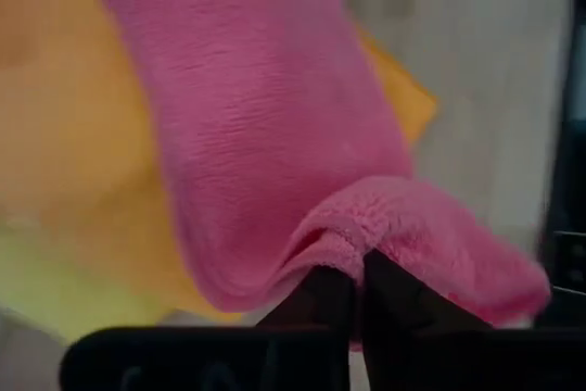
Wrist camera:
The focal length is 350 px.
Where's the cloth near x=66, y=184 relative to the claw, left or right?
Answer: left
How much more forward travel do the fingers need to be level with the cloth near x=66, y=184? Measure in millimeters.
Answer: 36
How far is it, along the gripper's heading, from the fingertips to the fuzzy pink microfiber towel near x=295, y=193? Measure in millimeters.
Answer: 58
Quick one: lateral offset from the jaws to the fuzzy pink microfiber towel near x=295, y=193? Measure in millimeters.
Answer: 22 left
